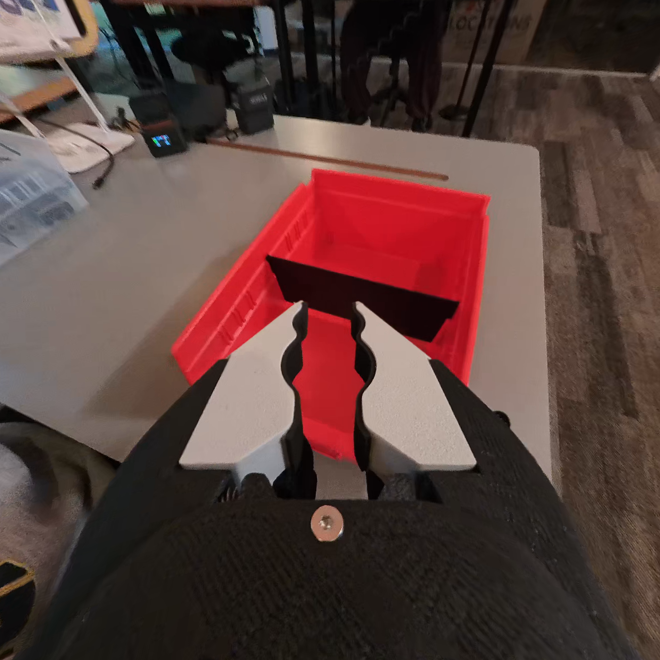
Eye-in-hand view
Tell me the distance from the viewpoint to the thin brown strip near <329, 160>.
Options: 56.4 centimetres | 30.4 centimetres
56.4 centimetres
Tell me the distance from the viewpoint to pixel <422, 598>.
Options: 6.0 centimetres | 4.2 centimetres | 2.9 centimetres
4.2 centimetres
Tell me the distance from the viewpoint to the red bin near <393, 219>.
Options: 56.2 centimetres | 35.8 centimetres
35.8 centimetres
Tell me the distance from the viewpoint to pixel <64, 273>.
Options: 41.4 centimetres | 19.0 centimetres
41.4 centimetres
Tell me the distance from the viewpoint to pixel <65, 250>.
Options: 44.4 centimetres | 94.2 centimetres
44.4 centimetres
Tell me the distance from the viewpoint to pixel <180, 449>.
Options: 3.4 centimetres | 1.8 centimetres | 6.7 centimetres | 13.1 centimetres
6.7 centimetres
